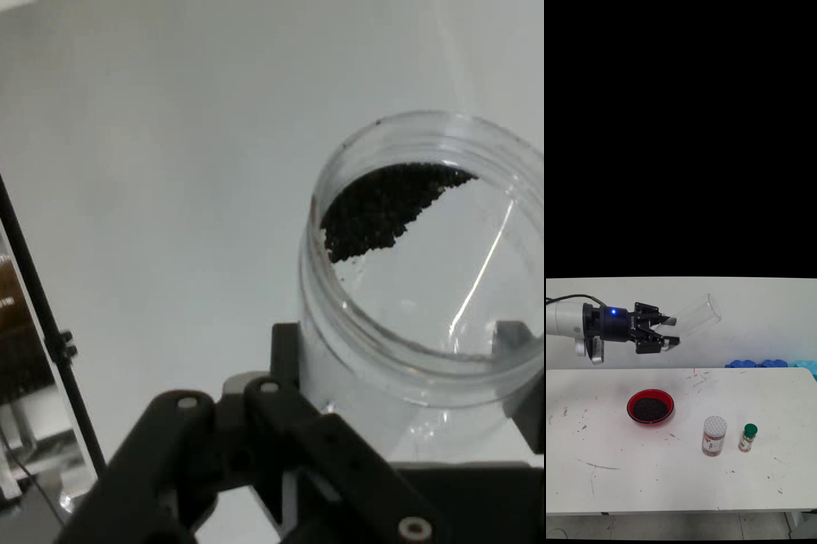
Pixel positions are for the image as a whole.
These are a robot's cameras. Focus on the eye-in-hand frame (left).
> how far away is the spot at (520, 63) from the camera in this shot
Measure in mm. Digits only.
886
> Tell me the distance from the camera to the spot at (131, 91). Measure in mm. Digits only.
965
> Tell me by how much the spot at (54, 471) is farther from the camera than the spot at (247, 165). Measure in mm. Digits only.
2257
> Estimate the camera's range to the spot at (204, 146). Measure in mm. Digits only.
965
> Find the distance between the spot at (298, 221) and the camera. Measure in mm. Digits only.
967
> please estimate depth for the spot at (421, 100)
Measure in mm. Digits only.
946
